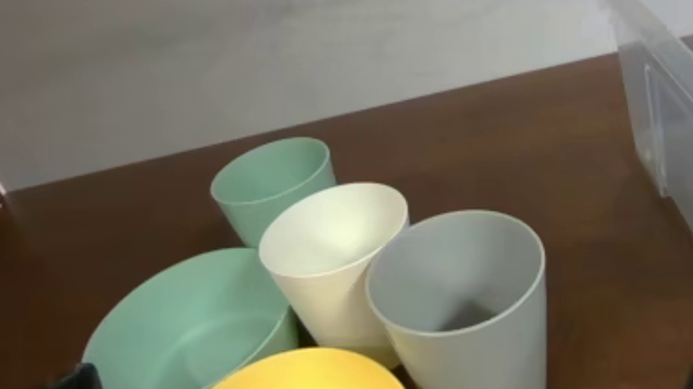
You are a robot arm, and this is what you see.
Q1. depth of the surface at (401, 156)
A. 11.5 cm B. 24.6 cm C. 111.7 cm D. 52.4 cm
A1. D

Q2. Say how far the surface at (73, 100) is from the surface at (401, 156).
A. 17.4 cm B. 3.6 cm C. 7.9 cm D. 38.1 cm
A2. D

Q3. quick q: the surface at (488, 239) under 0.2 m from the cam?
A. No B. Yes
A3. A

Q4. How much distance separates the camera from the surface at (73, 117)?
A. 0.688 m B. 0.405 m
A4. A

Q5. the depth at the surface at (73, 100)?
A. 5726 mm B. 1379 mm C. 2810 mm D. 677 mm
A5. D

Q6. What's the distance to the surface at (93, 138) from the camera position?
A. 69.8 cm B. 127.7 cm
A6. A

